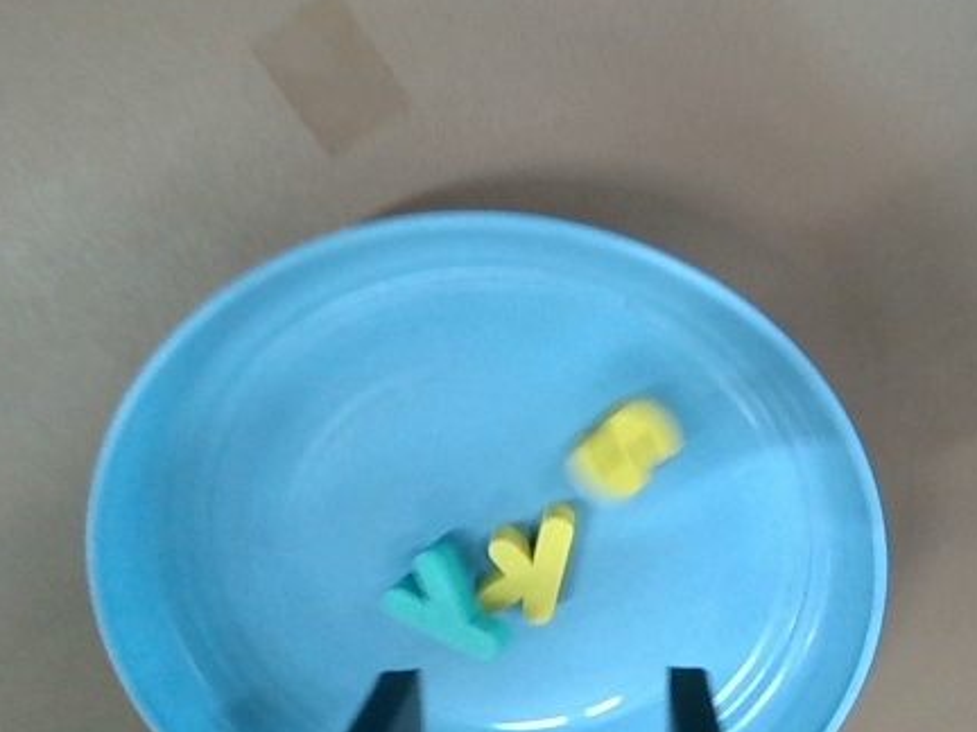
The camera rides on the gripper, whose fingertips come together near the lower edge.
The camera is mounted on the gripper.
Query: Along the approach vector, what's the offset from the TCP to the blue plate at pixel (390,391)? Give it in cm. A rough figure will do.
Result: 6
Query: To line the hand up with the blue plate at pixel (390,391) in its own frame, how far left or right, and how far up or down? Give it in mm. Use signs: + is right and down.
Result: -42, -56
